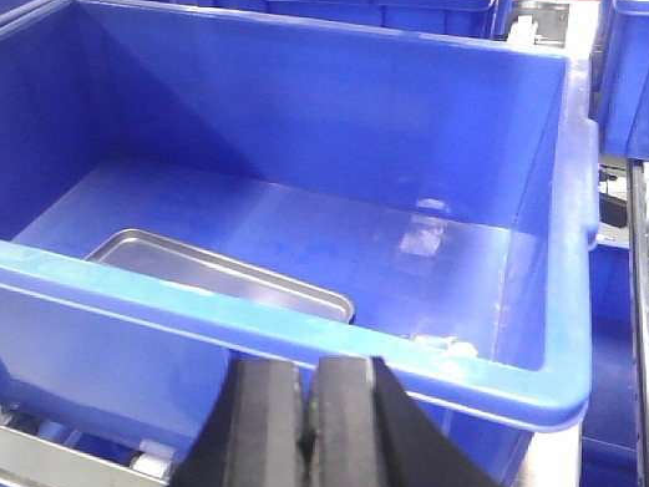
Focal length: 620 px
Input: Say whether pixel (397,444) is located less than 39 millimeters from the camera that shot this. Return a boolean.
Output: False
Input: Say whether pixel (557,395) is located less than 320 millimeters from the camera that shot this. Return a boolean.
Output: True
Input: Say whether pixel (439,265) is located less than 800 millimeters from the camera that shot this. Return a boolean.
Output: True
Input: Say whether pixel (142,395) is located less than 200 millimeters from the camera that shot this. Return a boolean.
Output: False
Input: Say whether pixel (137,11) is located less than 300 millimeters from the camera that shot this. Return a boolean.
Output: False
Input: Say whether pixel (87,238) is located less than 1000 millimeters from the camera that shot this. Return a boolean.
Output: True
